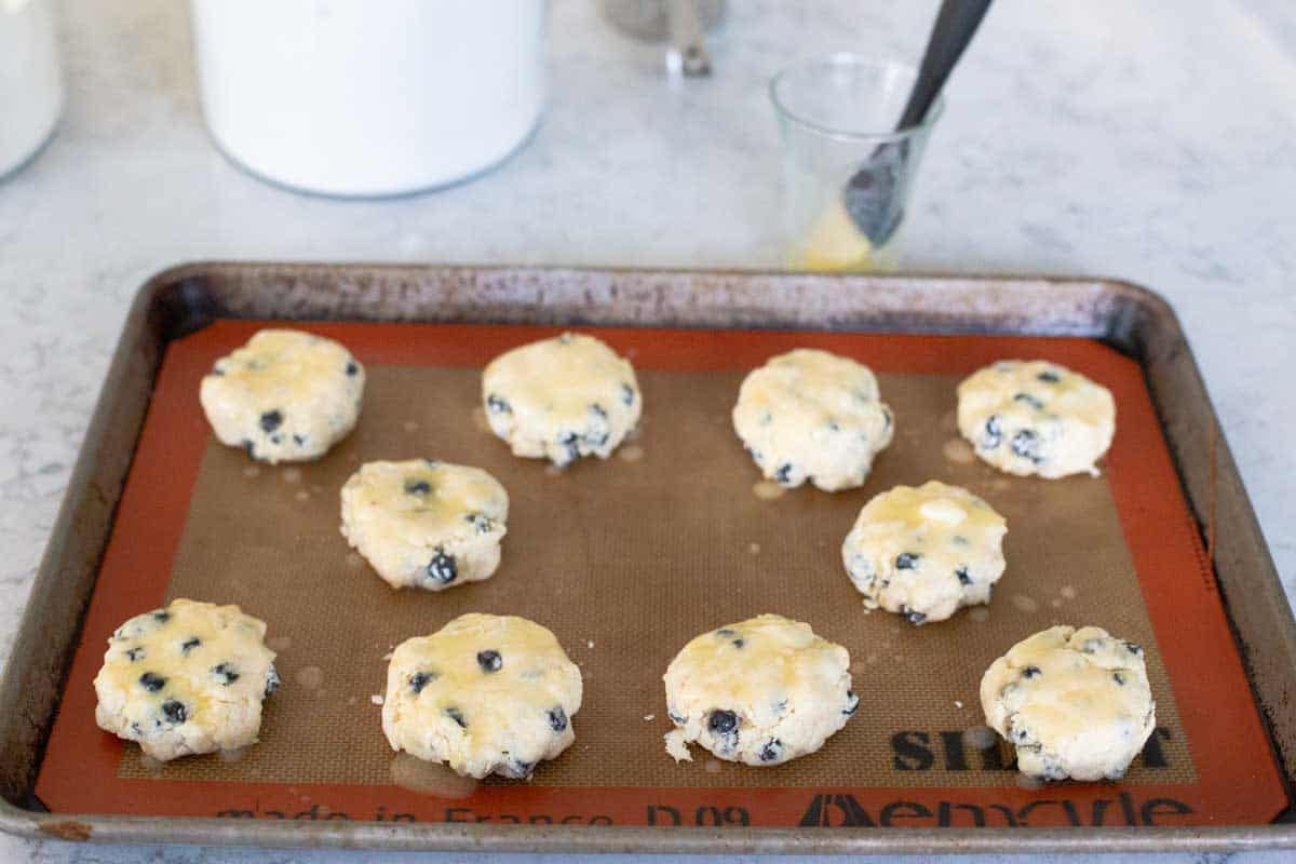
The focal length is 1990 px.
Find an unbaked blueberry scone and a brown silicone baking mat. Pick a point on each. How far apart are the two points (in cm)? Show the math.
Unbaked blueberry scone: at (481, 697), depth ≈ 68.3 cm
Brown silicone baking mat: at (663, 593), depth ≈ 74.1 cm
Gap in the image plane ≈ 7.0 cm
Depth gap = 74.1 - 68.3 = 5.8 cm
Total distance = √(gap in the image plane² + depth gap²) = √(7.0² + 5.8²) = 9.1 cm
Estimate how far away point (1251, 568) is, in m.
0.732
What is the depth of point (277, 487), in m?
0.772
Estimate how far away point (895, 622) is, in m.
0.734
